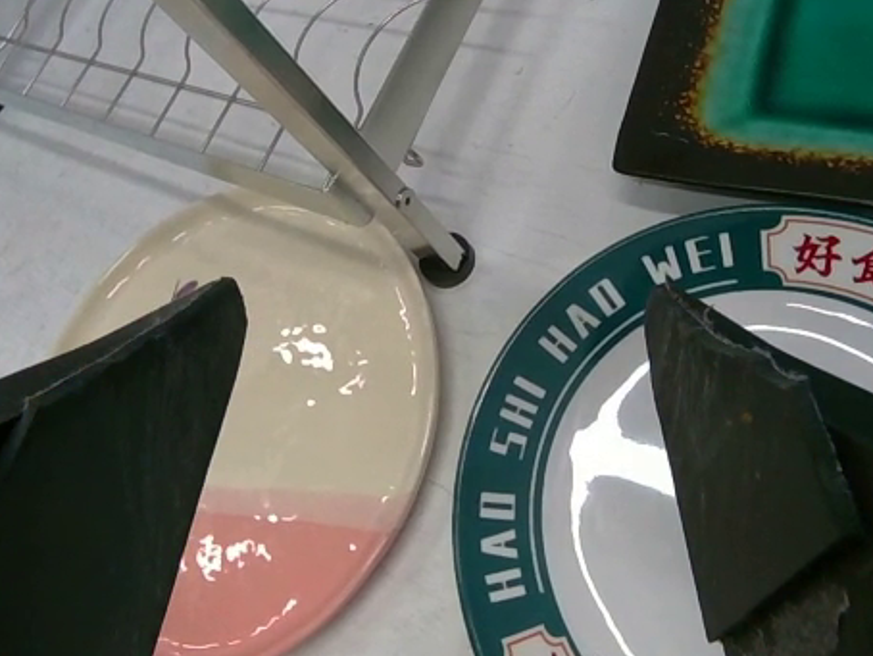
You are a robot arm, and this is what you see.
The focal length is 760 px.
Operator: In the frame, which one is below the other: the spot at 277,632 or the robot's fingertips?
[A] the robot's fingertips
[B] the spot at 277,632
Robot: B
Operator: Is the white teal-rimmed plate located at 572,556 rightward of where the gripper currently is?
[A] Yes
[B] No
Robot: A
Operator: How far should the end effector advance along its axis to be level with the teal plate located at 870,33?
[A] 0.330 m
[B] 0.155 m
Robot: B
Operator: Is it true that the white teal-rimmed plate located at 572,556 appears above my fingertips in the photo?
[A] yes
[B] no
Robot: B
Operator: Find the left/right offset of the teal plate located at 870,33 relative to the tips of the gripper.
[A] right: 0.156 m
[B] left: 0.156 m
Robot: A
